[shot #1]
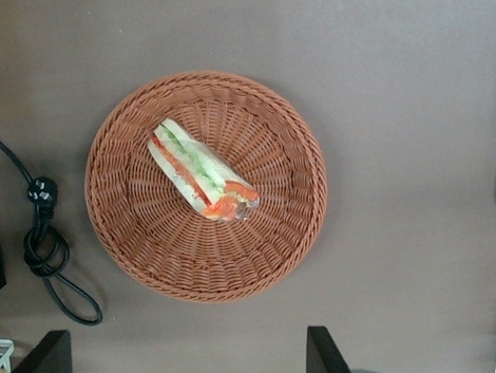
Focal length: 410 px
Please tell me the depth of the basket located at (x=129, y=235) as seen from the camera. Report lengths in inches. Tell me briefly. About 21.1 inches.
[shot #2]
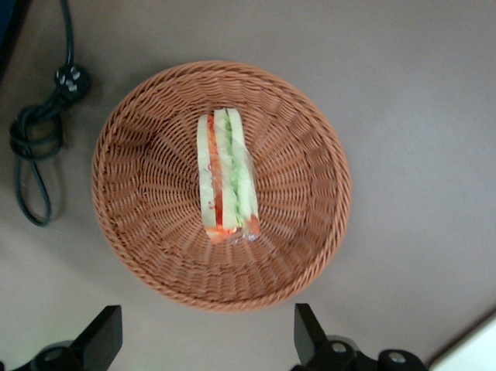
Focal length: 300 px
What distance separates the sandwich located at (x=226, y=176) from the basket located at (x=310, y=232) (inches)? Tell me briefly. Around 5.5 inches.
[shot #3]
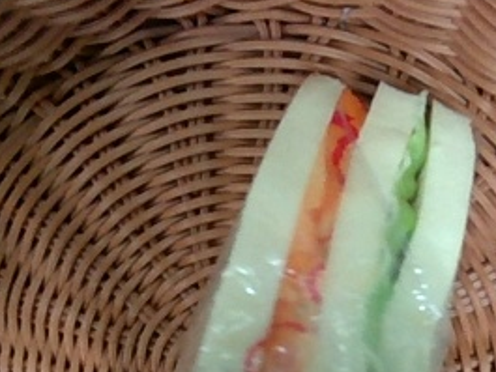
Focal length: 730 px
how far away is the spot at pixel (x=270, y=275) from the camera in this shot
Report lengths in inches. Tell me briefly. It's 6.0 inches away.
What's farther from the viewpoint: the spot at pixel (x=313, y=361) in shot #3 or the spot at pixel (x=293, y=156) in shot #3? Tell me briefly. It's the spot at pixel (x=293, y=156) in shot #3.
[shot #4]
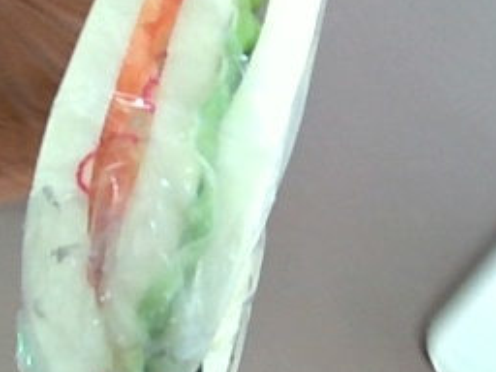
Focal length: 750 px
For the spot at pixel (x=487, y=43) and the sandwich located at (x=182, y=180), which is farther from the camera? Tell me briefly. I'd go with the spot at pixel (x=487, y=43).
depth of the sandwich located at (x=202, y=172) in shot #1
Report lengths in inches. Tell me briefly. Maybe 17.2 inches.
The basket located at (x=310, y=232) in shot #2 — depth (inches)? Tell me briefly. 14.4 inches, roughly.
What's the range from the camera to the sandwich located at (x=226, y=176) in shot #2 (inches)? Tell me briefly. 11.2 inches.
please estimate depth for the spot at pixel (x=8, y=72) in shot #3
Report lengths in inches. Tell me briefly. It's 8.4 inches away.
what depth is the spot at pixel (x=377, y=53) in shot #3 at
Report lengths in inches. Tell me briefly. Approximately 7.7 inches.
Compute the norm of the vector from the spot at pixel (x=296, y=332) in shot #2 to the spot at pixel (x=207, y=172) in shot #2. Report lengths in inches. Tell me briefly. They're about 7.1 inches apart.
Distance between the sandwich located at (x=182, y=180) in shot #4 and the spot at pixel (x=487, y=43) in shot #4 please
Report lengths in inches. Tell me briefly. Looks like 14.4 inches.
